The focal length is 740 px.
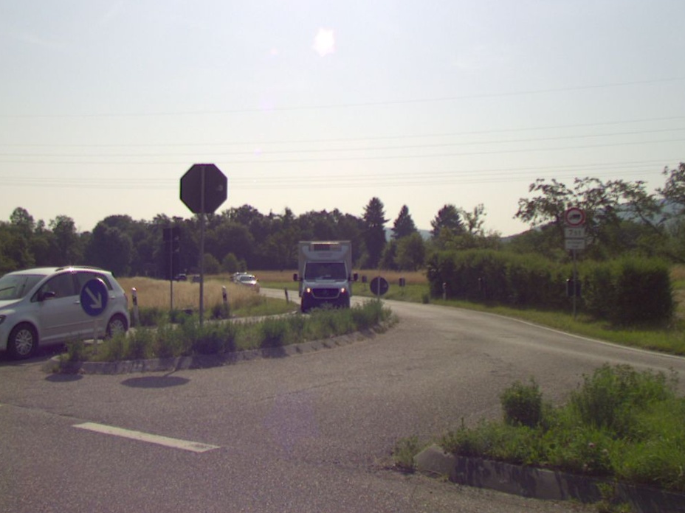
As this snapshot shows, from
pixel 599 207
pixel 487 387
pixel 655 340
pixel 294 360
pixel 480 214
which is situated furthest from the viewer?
pixel 480 214

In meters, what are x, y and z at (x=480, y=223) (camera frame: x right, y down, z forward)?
(11.74, -2.80, 66.71)

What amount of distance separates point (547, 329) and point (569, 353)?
7806 mm

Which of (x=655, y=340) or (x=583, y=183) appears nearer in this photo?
(x=655, y=340)

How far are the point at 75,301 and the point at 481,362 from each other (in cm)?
730

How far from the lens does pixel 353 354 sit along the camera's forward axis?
44.4 feet

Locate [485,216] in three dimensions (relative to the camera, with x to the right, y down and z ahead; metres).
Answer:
(11.94, -3.36, 65.58)

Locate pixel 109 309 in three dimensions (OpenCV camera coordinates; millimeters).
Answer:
(-3554, 783, 10869)

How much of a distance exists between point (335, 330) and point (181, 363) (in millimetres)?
5127

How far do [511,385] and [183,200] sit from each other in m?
6.57

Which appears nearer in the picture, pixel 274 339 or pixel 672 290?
pixel 274 339

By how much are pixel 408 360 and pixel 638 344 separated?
23.7 feet

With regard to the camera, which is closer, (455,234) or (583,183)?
(583,183)

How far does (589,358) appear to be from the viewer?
13820 millimetres

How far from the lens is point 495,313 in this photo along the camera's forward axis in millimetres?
30112

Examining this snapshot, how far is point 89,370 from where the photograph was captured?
34.3 ft

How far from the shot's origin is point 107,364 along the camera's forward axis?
419 inches

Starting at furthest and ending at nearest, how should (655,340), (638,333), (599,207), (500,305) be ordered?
(599,207) → (500,305) → (638,333) → (655,340)

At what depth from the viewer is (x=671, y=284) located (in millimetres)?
20969

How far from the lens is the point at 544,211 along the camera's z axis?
5841cm

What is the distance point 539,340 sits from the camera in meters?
18.5

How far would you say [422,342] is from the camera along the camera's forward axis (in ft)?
53.9

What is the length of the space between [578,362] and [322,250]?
793 inches
